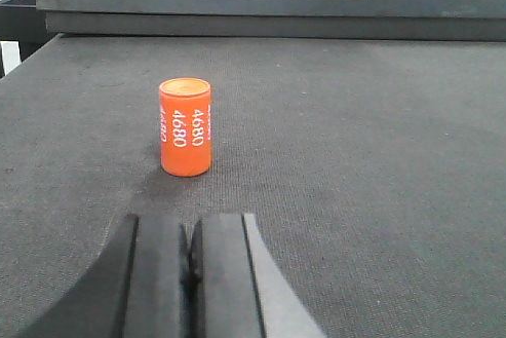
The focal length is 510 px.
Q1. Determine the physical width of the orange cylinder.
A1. ~1.8 in

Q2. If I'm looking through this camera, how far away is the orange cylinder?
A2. ~17.3 in

